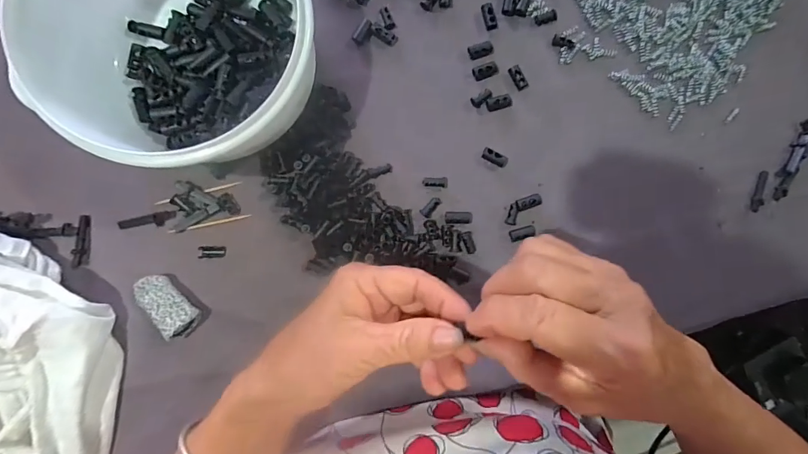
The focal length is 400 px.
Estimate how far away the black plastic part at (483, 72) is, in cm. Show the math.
Opposite edges: (472, 75), (497, 66)
Physical span ≈ 2.1 cm
Span in pixels = √((497 - 472)² + (75 - 66)²) = 27 px
Distance from the camera = focal length × physical span / span in pixels = 400 × 2.1 / 27 = 31.1 cm
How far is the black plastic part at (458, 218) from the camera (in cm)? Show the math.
Opposite edges: (444, 217), (472, 217)
Physical span ≈ 2.1 cm
Span in pixels = 472 - 444 = 28 px
Distance from the camera = focal length × physical span / span in pixels = 400 × 2.1 / 28 = 30.0 cm
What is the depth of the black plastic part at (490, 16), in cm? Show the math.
Opposite edges: (485, 3), (492, 30)
Physical span ≈ 2.2 cm
Span in pixels = √((492 - 485)² + (30 - 3)²) = 28 px
Distance from the camera = focal length × physical span / span in pixels = 400 × 2.2 / 28 = 31.4 cm
